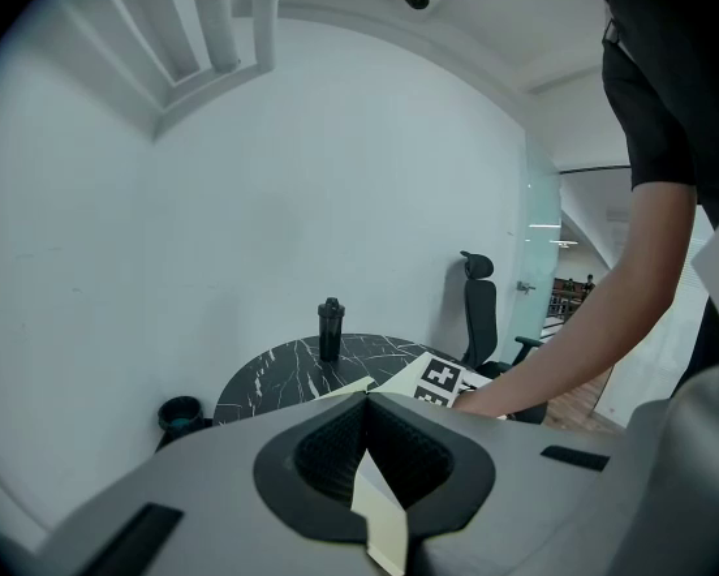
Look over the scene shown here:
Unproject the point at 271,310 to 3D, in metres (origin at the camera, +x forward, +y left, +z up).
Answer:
(0.941, 0.442, -0.111)

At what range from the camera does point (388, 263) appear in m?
1.086

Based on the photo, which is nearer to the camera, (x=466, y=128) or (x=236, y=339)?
(x=236, y=339)

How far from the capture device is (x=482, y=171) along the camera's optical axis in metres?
1.180

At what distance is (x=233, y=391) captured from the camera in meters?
0.436

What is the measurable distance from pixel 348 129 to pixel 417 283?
94.6 cm

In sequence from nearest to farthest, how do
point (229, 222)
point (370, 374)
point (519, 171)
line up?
1. point (370, 374)
2. point (229, 222)
3. point (519, 171)

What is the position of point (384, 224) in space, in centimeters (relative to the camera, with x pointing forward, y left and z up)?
(103.8, -13.5, 34.4)

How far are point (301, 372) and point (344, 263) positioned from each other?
23.36 inches

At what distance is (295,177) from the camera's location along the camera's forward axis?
2.837 feet

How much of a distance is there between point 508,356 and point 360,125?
89.52 inches

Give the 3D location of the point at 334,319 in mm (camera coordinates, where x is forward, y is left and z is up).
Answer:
(632, 83, -104)

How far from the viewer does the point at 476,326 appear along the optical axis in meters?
1.012

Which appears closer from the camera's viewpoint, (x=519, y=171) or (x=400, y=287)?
(x=400, y=287)

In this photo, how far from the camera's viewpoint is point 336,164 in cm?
90.9

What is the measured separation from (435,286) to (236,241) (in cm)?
114.7

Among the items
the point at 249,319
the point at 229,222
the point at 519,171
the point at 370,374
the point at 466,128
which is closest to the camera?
the point at 370,374

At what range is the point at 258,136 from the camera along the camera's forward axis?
0.773 metres

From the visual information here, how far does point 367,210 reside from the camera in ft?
3.269

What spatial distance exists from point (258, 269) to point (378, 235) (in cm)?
63.0

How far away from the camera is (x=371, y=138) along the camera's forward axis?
93.0cm

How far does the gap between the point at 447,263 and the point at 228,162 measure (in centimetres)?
134.3

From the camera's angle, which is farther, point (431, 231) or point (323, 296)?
point (431, 231)
